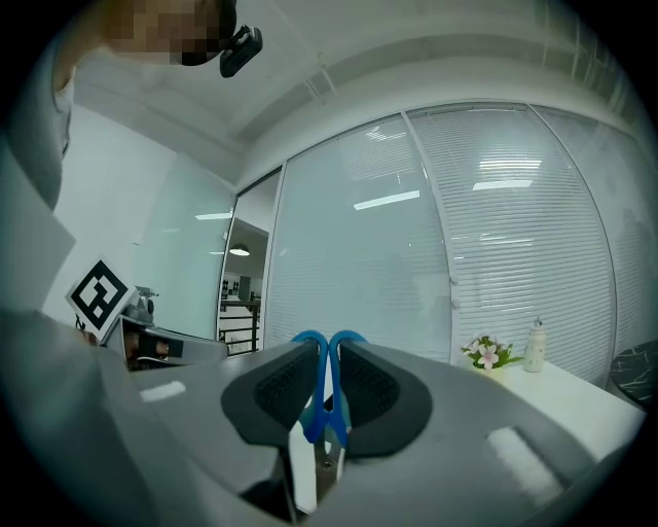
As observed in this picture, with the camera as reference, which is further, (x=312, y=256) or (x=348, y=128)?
(x=348, y=128)

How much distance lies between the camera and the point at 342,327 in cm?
77.5

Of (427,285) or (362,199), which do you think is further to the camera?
(362,199)

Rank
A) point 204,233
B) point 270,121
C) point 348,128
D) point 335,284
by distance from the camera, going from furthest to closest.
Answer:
point 270,121 → point 204,233 → point 348,128 → point 335,284

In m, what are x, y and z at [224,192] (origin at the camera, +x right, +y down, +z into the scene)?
(-1.394, -0.907, 1.730)

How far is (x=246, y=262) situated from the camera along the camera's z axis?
12.698 ft

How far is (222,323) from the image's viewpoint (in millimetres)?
2412

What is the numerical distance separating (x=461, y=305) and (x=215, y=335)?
2.264 meters

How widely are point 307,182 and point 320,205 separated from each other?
29.4cm

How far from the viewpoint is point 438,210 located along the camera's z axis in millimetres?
641

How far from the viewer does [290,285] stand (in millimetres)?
1018

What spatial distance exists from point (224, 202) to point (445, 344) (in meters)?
2.494

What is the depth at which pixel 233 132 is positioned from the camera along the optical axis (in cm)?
186.3

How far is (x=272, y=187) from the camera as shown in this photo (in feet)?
6.019

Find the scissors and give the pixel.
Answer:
(316, 412)

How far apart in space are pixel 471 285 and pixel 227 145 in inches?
129.49

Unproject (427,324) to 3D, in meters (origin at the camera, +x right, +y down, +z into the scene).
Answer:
(0.417, 0.272, 0.580)

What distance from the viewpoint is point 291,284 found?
3.330 feet
